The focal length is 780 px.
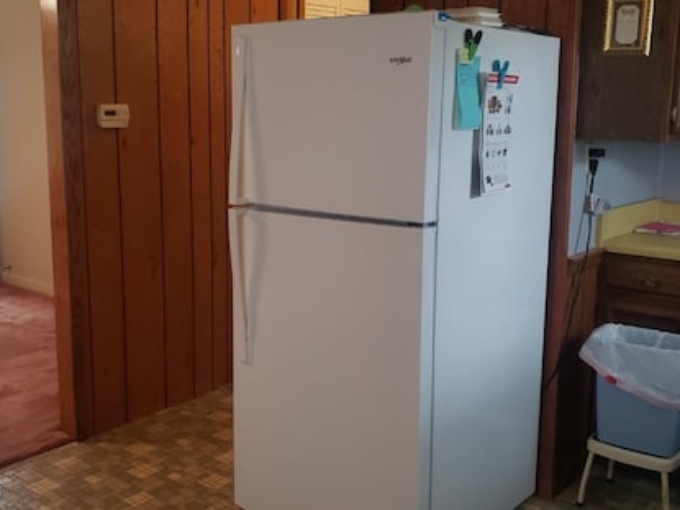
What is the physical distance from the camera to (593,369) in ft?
9.18

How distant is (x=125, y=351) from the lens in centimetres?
326

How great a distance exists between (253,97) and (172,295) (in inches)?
56.4

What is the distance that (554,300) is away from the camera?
2.61 metres

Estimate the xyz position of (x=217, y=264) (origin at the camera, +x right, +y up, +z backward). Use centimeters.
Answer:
(-58, -5, -365)

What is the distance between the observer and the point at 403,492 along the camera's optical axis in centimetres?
214

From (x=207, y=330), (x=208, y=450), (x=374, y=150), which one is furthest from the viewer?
(x=207, y=330)

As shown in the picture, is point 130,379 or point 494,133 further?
point 130,379

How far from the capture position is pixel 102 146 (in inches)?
120

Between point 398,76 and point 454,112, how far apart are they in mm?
172

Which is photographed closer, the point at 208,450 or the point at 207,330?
the point at 208,450

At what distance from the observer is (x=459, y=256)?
213 centimetres

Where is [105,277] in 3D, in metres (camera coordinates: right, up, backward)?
(-0.96, -0.09, -3.14)

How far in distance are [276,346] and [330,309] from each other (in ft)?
0.82

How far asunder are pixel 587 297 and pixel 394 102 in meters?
1.23

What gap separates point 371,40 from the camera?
200cm

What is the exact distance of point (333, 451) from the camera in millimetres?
2261

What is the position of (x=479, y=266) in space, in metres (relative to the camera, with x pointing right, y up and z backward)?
(0.39, -0.03, -2.23)

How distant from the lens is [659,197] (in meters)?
3.36

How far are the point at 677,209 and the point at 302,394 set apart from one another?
6.36 ft

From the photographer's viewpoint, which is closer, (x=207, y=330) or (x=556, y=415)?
(x=556, y=415)

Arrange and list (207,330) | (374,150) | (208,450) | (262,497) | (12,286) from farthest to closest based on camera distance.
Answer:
(12,286) > (207,330) > (208,450) > (262,497) > (374,150)

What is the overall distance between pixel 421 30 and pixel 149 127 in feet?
5.42
